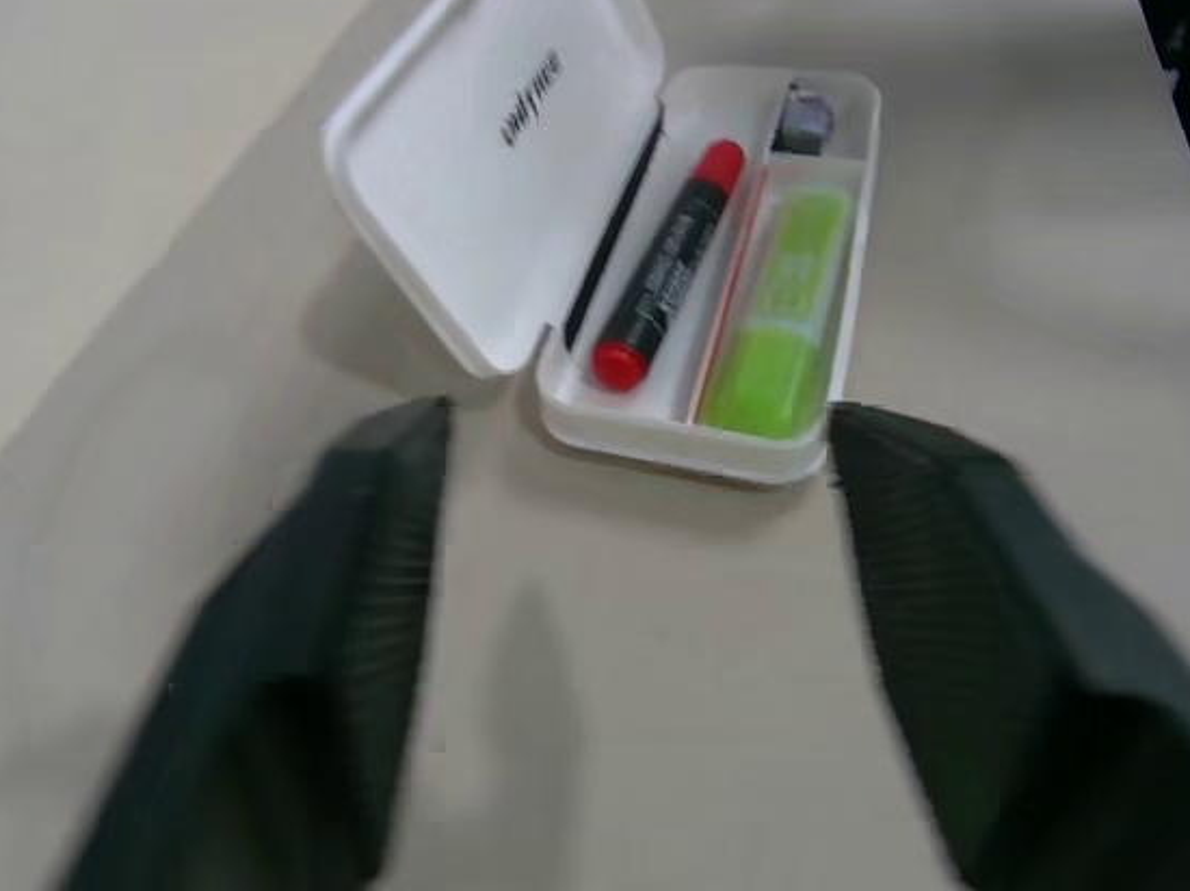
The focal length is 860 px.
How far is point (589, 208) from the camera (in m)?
0.295
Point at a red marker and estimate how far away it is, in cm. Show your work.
Position in the image: (663, 264)
Edge pixels: (645, 253), (694, 277)
Size in the image = √((694 − 645)² + (277 − 253)²) = 55 px
Real size ≈ 1.7 cm
Depth = focal length × real size / size in the image = 860 × 1.7 / 55 = 26.6 cm
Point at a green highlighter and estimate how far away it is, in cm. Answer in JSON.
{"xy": [784, 310], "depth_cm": 25.5}
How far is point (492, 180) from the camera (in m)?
0.254
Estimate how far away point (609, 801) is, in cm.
19.0
